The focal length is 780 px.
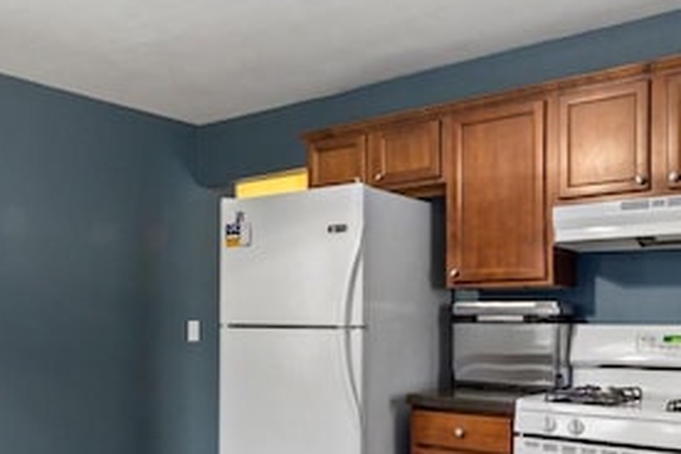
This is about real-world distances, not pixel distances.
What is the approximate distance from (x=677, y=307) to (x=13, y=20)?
2.90 m

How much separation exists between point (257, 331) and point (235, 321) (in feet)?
0.45

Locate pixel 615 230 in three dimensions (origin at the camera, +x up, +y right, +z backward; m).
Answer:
(-0.02, 1.00, -2.97)

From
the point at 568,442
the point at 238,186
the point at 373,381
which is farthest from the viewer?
the point at 238,186

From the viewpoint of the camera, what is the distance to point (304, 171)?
4.67 m

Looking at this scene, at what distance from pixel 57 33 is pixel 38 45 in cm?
20

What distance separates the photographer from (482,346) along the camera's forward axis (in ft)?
11.4

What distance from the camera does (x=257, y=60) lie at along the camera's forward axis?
12.3 ft

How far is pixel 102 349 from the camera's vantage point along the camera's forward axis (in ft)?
13.7

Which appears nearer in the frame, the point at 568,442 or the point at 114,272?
the point at 568,442

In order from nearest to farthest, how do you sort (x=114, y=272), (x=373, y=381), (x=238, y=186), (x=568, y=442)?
(x=568, y=442)
(x=373, y=381)
(x=114, y=272)
(x=238, y=186)

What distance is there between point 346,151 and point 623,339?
5.03ft

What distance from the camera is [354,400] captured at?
3.12 m

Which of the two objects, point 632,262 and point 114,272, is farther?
point 114,272

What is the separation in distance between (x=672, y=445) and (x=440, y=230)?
4.93ft

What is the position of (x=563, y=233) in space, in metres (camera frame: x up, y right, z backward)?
(-0.03, 0.85, -3.12)

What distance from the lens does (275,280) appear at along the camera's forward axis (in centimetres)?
341

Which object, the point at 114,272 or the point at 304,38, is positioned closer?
the point at 304,38

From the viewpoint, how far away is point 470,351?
11.6 feet

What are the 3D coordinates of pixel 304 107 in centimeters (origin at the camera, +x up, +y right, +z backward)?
(66, -21, -447)

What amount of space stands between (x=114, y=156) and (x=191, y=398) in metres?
1.52

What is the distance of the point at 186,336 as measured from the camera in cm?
471

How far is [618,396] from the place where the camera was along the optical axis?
2.91 metres
